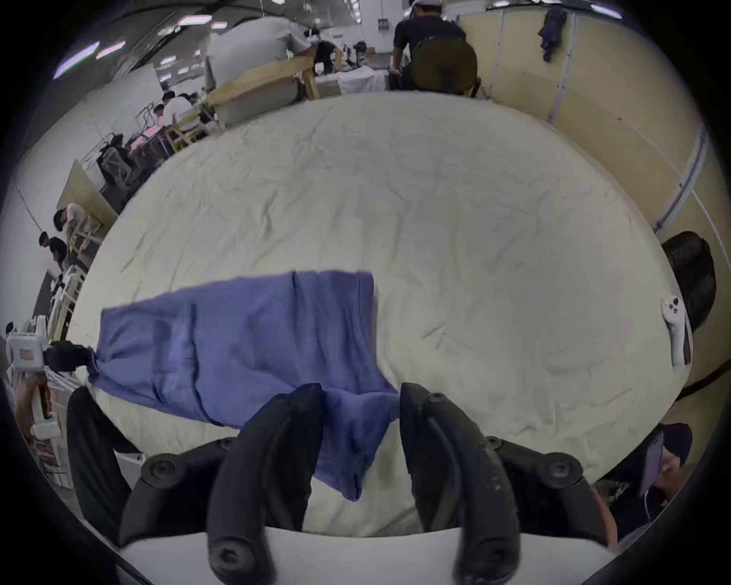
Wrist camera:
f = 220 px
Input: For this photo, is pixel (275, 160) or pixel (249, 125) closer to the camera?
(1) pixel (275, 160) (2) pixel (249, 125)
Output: (1) pixel (275, 160)
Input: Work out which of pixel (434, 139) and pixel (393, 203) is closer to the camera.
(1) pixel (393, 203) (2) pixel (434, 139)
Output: (1) pixel (393, 203)
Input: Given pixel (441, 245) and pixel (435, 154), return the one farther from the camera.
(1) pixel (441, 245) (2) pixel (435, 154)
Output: (2) pixel (435, 154)
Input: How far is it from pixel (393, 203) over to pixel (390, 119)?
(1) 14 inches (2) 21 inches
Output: (1) 14 inches
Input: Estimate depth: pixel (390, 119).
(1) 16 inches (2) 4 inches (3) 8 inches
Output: (1) 16 inches
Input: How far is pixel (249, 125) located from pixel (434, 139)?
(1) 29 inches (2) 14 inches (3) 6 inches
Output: (1) 29 inches
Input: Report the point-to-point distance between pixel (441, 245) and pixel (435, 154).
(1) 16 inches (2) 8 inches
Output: (2) 8 inches
